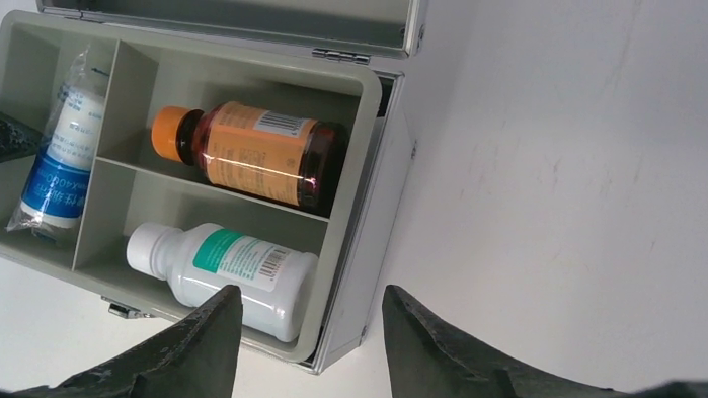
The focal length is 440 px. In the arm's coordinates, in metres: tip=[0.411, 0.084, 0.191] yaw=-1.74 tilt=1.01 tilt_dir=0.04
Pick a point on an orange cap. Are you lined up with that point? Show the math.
Orange cap: pixel (168, 121)
Going straight down, the gripper lands at: (390, 287)
Error right in the image ≈ -0.100 m
Error up in the image ≈ 0.092 m
Image right, in the arm's axes = (cos(yaw), sin(yaw)) = (cos(-1.74), sin(-1.74)) = (-0.168, -0.986)
Image up, in the arm's axes = (-sin(yaw), cos(yaw)) = (0.986, -0.168)
Move = error right × image right + error up × image up = -0.100 × (-0.168, -0.986) + 0.092 × (0.986, -0.168) = (0.108, 0.083) m
Target = tip + move = (0.411, 0.084) + (0.108, 0.083) = (0.519, 0.167) m
Length of the move = √(0.108² + 0.083²) = 0.136 m
Lined up (within 0.02 m)? 0.136 ≥ 0.02, so no
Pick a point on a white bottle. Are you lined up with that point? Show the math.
White bottle: pixel (207, 257)
Going straight down, the gripper lands at: (390, 287)
Error right in the image ≈ -0.075 m
Error up in the image ≈ 0.017 m
Image right, in the arm's axes = (cos(yaw), sin(yaw)) = (cos(-1.74), sin(-1.74)) = (-0.168, -0.986)
Image up, in the arm's axes = (-sin(yaw), cos(yaw)) = (0.986, -0.168)
Move = error right × image right + error up × image up = -0.075 × (-0.168, -0.986) + 0.017 × (0.986, -0.168) = (0.029, 0.071) m
Target = tip + move = (0.411, 0.084) + (0.029, 0.071) = (0.440, 0.155) m
Length of the move = √(0.029² + 0.071²) = 0.077 m
Lined up (within 0.02 m)? 0.077 ≥ 0.02, so no
